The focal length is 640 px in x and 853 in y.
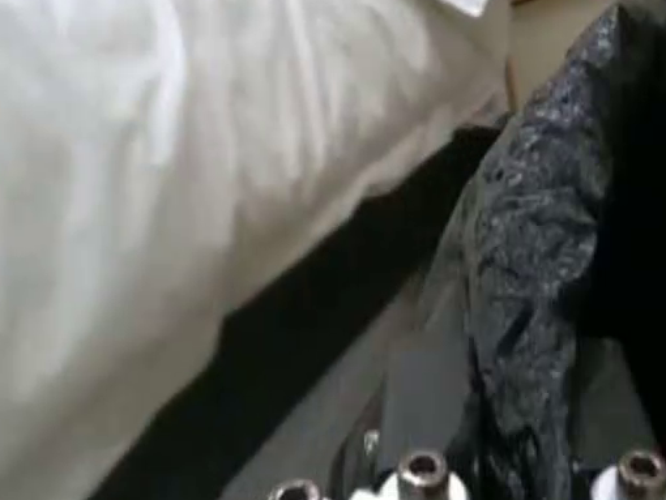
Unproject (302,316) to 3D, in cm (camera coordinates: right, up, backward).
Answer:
(-3.0, -5.4, -69.0)

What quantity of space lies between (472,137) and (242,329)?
1.853ft

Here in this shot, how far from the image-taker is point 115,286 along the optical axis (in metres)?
0.44

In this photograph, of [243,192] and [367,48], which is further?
[367,48]

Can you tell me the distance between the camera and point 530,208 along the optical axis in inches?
4.69

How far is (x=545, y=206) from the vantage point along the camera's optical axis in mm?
118

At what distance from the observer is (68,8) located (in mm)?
483

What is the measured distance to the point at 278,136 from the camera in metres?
0.59

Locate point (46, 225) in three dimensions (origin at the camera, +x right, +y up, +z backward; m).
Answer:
(-0.168, 0.010, -0.418)

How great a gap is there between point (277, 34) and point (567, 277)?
56.3cm

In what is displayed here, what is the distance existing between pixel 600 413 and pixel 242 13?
561 mm

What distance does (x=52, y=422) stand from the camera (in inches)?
16.09

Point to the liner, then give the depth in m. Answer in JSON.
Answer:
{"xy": [528, 371], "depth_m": 0.100}

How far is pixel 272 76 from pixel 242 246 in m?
0.14

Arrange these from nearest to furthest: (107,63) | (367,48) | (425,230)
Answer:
(107,63)
(367,48)
(425,230)

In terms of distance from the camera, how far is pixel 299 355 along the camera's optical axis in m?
0.69

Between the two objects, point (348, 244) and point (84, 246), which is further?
point (348, 244)

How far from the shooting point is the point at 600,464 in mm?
88
